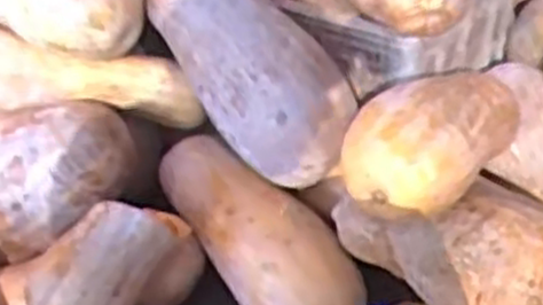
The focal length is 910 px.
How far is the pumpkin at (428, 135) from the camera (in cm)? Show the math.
Opposite edges: (343, 140), (513, 140)
Actual span ≈ 18.3 cm
Span in the image = 513 - 343 = 170 px
Distance = focal length · actual span / span in the image = 910 · 18.3 / 170 = 98.0 cm
